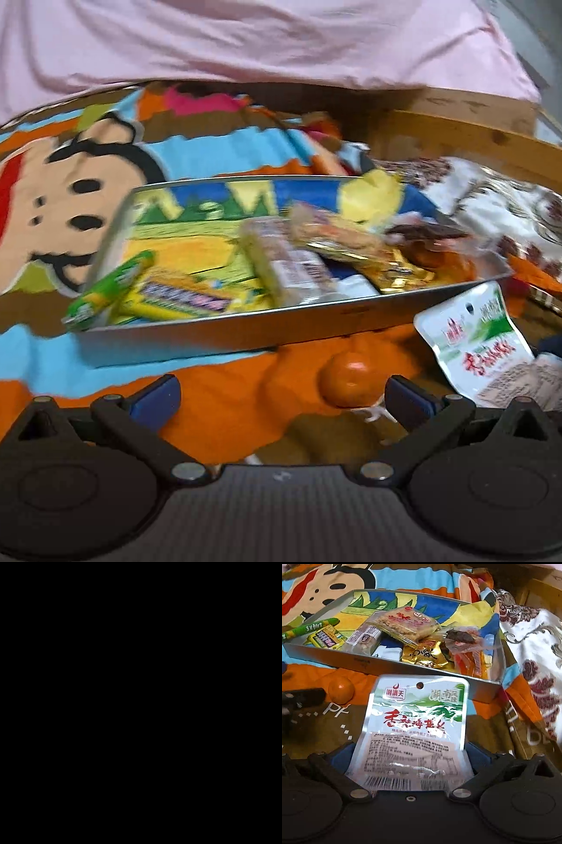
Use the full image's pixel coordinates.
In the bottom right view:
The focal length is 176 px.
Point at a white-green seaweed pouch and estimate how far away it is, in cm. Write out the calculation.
Location: (416, 724)
Edges: (361, 732), (465, 734)
Span in pixels = sqrt((465 - 361)**2 + (734 - 732)**2) = 104 px
Physical span ~ 8.5 cm
Depth = focal length * physical span / span in pixels = 176 * 8.5 / 104 = 14.4 cm
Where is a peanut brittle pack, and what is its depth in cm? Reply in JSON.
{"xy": [406, 622], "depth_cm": 24.4}
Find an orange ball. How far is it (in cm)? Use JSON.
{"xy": [341, 693], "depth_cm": 19.1}
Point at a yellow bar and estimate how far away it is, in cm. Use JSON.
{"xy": [325, 639], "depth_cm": 26.2}
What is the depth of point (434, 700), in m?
0.15
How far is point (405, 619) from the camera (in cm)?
25.1
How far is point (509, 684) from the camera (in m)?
0.18
